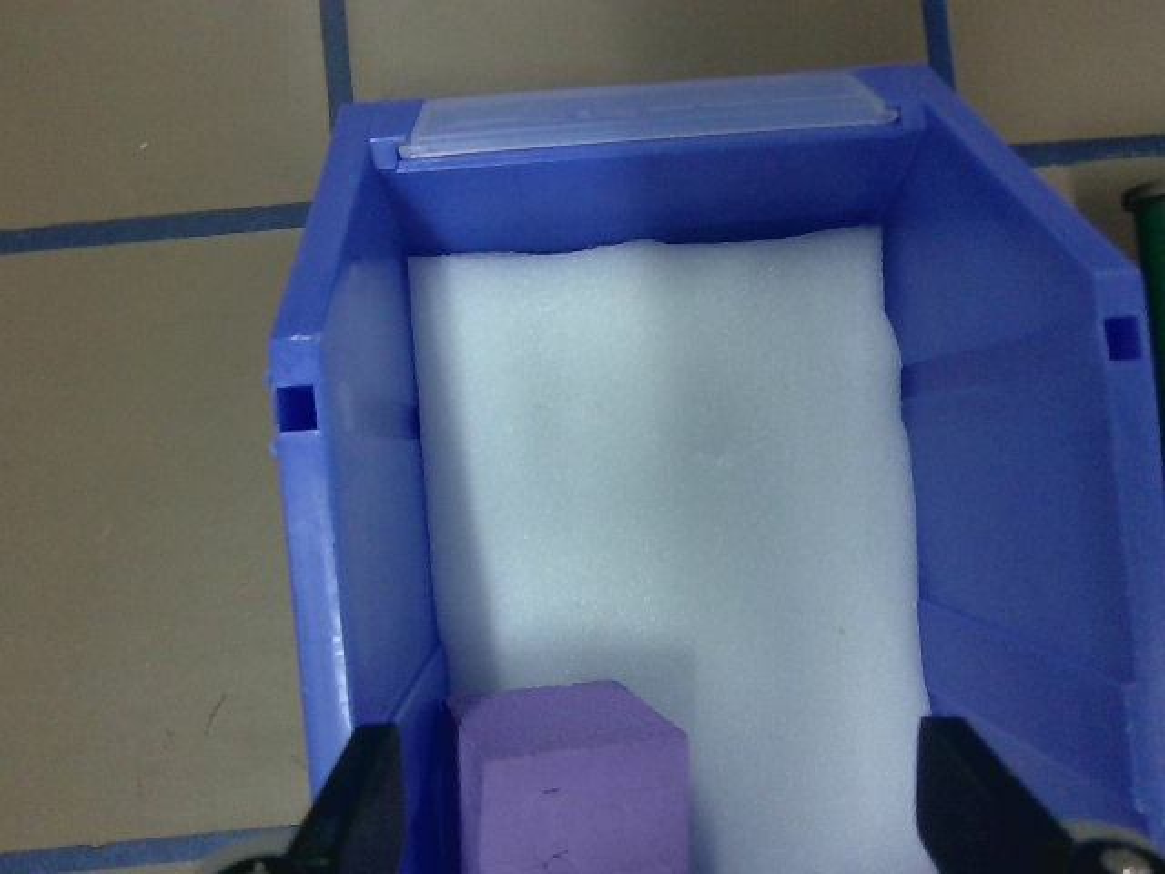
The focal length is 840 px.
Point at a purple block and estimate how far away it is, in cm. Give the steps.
Position in the image: (568, 783)
Opposite edges: (458, 780), (688, 776)
Apparent span = sqrt((688 - 458)**2 + (780 - 776)**2) = 230 px
Real span ~ 6.5 cm
Distance = focal length * real span / apparent span = 840 * 6.5 / 230 = 23.7 cm
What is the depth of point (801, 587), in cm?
30.0
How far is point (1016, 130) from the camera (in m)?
0.338
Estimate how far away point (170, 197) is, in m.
0.327
